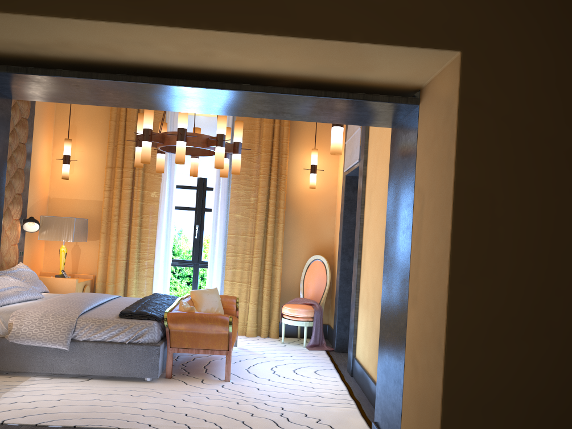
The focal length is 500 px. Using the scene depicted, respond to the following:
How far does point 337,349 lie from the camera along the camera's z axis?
6.10 meters

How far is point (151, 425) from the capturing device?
3398mm

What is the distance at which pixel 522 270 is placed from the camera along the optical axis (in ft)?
7.16

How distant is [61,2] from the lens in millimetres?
2130

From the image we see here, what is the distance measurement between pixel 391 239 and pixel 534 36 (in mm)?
1366

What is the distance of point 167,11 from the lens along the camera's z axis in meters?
2.15

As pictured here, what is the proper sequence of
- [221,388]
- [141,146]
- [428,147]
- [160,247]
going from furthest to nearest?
[160,247]
[141,146]
[221,388]
[428,147]

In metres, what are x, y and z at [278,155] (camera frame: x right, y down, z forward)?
(-0.10, -0.80, 6.82)

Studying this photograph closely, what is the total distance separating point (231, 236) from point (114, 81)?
13.8ft

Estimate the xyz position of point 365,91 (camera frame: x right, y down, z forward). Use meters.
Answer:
(0.45, -0.70, 2.88)

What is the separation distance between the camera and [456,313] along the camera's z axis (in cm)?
216

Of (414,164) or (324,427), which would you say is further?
(324,427)

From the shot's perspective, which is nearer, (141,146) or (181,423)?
(181,423)

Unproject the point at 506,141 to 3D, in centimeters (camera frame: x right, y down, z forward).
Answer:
(96, -32, 220)

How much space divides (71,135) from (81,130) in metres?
0.15

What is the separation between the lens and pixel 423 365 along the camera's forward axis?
2395 millimetres

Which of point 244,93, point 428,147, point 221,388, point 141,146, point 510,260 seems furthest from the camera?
point 141,146

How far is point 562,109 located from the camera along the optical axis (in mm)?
2224

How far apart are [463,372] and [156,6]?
2.03 metres

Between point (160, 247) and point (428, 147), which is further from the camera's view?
point (160, 247)

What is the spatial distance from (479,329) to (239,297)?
4839 mm

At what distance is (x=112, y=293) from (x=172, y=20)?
5.13 m

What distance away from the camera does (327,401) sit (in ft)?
13.6
